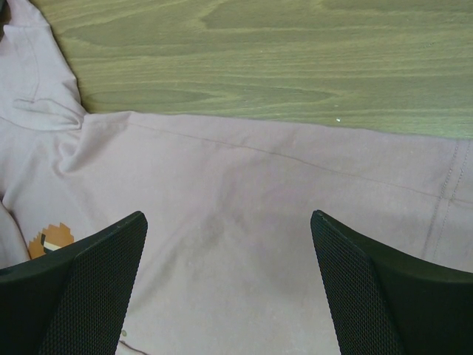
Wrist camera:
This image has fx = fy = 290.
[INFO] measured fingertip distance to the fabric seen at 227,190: 111 millimetres.
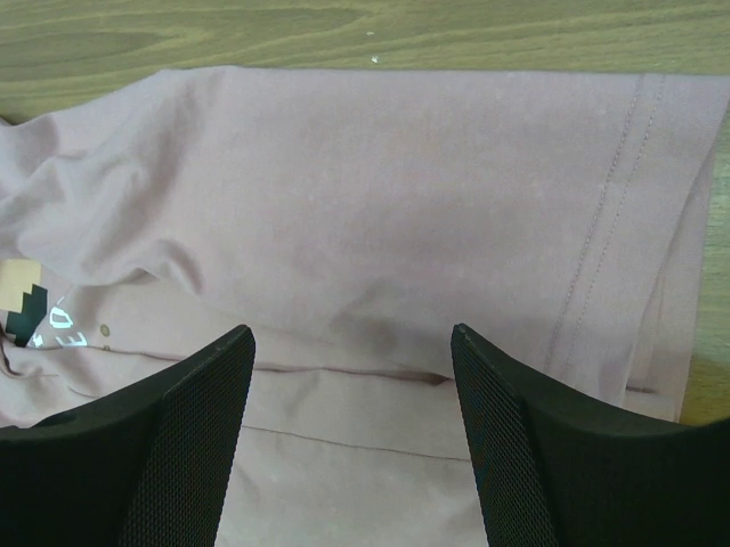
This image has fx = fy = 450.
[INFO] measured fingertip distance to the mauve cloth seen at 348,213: 67 millimetres.
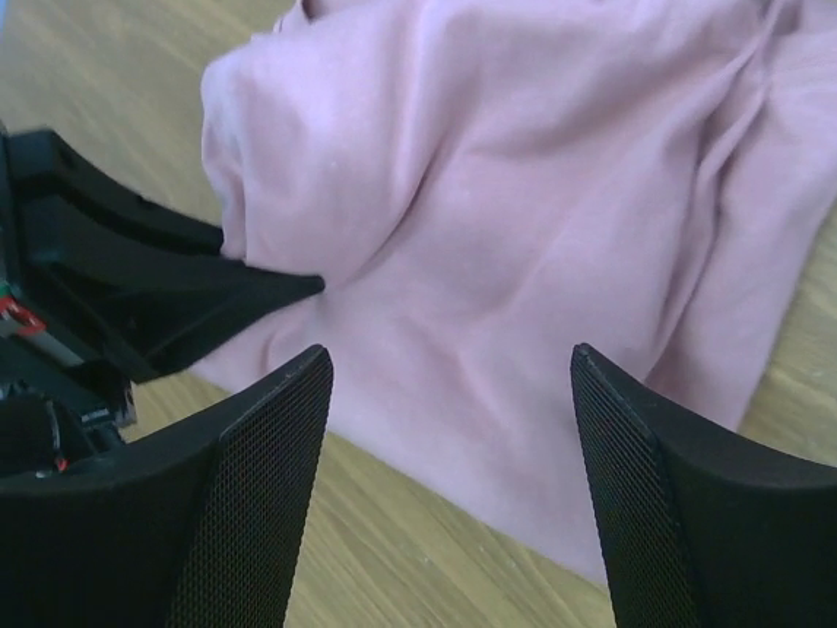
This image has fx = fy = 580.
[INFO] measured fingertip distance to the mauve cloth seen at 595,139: 98 millimetres.
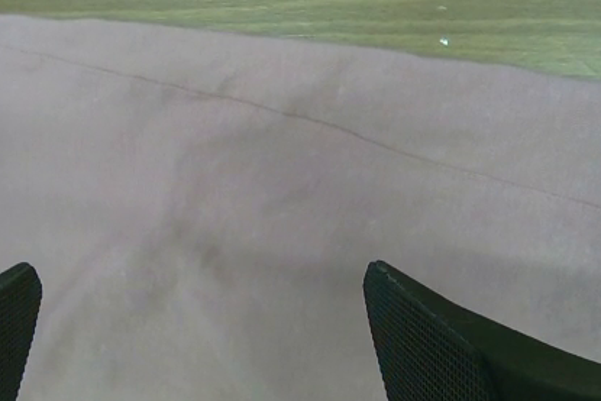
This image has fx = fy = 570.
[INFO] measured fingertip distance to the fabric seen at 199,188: 82 millimetres.
